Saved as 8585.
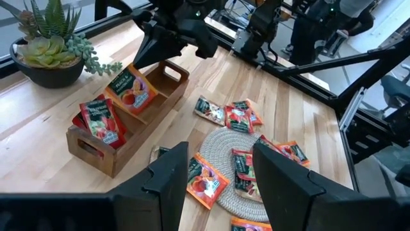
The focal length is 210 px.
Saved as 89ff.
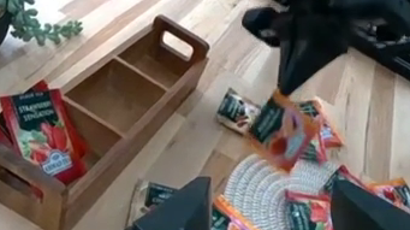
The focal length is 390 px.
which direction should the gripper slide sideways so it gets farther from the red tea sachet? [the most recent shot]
left
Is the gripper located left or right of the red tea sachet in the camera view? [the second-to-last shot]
right
